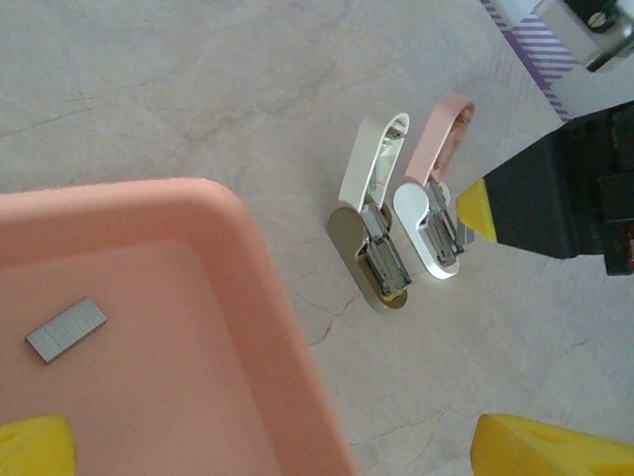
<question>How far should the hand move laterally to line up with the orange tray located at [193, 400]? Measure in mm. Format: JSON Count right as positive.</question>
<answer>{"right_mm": -32}</answer>
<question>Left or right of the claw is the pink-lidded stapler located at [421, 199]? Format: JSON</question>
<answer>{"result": "right"}</answer>
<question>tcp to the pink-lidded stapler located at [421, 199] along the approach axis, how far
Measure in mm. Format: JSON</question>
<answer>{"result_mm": 202}</answer>
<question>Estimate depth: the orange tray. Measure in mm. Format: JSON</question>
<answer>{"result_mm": 187}</answer>
